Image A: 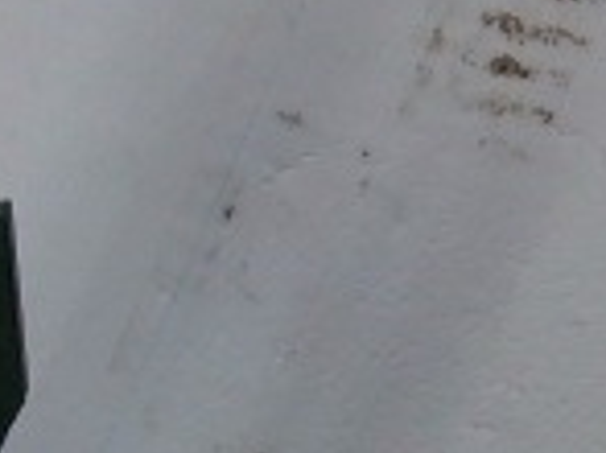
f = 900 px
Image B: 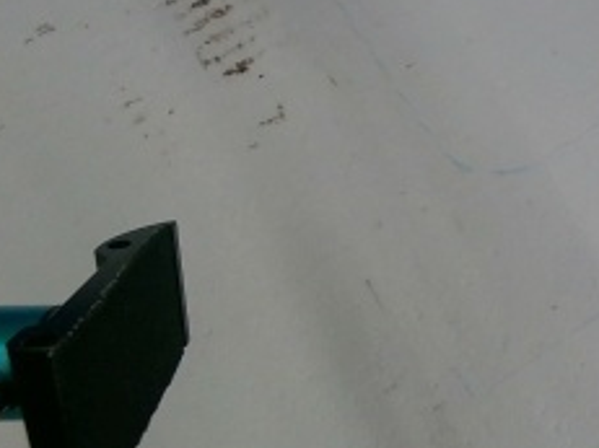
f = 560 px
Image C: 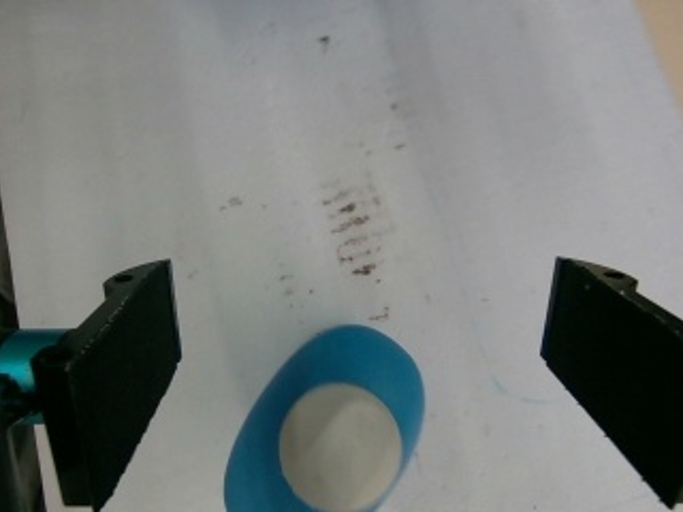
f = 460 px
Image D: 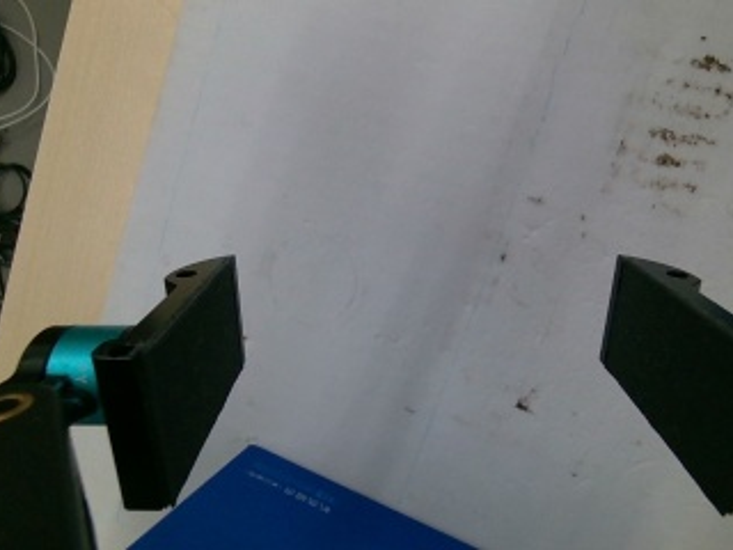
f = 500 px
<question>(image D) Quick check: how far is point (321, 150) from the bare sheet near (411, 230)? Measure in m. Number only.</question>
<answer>0.064</answer>
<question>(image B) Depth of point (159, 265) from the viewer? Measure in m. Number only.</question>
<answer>0.096</answer>
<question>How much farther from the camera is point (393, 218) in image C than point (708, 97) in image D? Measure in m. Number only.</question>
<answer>0.113</answer>
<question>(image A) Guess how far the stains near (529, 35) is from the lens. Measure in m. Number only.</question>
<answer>0.244</answer>
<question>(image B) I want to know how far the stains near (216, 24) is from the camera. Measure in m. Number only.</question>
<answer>0.292</answer>
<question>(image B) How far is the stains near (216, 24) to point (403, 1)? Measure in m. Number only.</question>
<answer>0.098</answer>
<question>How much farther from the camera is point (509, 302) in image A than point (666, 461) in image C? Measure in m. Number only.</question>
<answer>0.166</answer>
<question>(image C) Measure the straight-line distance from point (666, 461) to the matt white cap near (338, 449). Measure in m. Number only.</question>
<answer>0.065</answer>
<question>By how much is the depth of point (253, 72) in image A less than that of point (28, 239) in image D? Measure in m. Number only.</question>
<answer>0.075</answer>
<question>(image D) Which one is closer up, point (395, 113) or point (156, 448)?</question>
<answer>point (156, 448)</answer>
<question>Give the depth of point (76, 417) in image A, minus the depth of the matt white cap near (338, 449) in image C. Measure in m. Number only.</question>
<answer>0.144</answer>
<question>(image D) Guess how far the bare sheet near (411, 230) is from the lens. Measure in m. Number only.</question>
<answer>0.255</answer>
